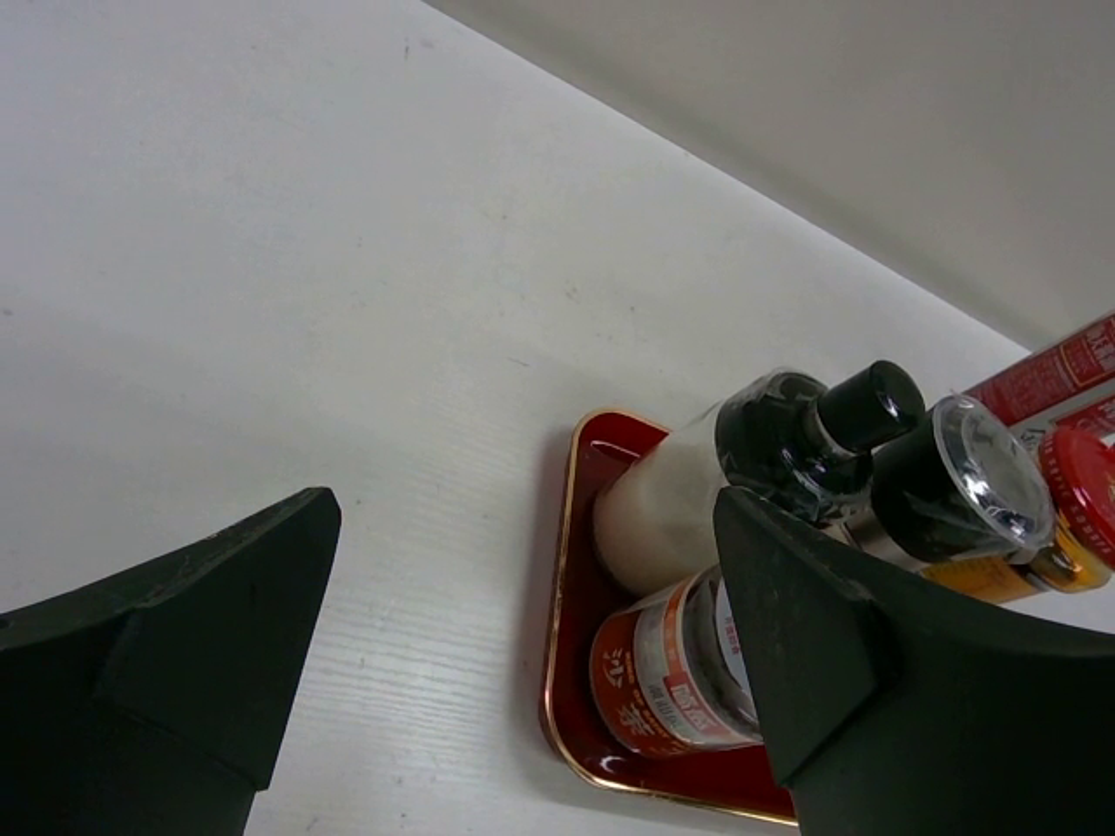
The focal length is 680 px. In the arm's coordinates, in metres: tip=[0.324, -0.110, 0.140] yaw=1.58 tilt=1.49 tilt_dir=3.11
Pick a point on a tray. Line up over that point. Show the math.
Tray: at (561, 697)
Going straight down, the gripper lands at: (356, 652)
Error right in the picture ≈ 0.081 m
Error up in the picture ≈ -0.008 m
Picture right, in the arm's axes = (cos(yaw), sin(yaw)) = (cos(1.58), sin(1.58)) = (-0.009, 1.000)
Picture up, in the arm's axes = (-sin(yaw), cos(yaw)) = (-1.000, -0.009)
Move = error right · picture right + error up · picture up = 0.081 · (-0.009, 1.000) + (-0.008) · (-1.000, -0.009) = (0.007, 0.081) m
Target = tip + move = (0.324, -0.110) + (0.007, 0.081) = (0.331, -0.029) m
Length of the move = √(0.007² + 0.081²) = 0.081 m
Lined up to begin with (within 0.02 m)? 0.081 ≥ 0.02, so no
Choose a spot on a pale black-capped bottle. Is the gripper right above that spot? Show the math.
Pale black-capped bottle: at (671, 502)
Going straight down, the gripper lands at: (356, 652)
Error right in the picture ≈ 0.100 m
Error up in the picture ≈ 0.057 m
Picture right, in the arm's axes = (cos(yaw), sin(yaw)) = (cos(1.58), sin(1.58)) = (-0.009, 1.000)
Picture up, in the arm's axes = (-sin(yaw), cos(yaw)) = (-1.000, -0.009)
Move = error right · picture right + error up · picture up = 0.100 · (-0.009, 1.000) + 0.057 · (-1.000, -0.009) = (-0.058, 0.099) m
Target = tip + move = (0.324, -0.110) + (-0.058, 0.099) = (0.266, -0.011) m
Length of the move = √((-0.058)² + 0.099²) = 0.115 m
Lined up (within 0.02 m)? 0.115 ≥ 0.02, so no
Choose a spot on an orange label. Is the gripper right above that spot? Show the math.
Orange label: at (671, 669)
Going straight down, the gripper lands at: (356, 652)
Error right in the picture ≈ 0.091 m
Error up in the picture ≈ -0.009 m
Picture right, in the arm's axes = (cos(yaw), sin(yaw)) = (cos(1.58), sin(1.58)) = (-0.009, 1.000)
Picture up, in the arm's axes = (-sin(yaw), cos(yaw)) = (-1.000, -0.009)
Move = error right · picture right + error up · picture up = 0.091 · (-0.009, 1.000) + (-0.009) · (-1.000, -0.009) = (0.008, 0.091) m
Target = tip + move = (0.324, -0.110) + (0.008, 0.091) = (0.332, -0.019) m
Length of the move = √(0.008² + 0.091²) = 0.091 m
Lined up (within 0.02 m)? 0.091 ≥ 0.02, so no
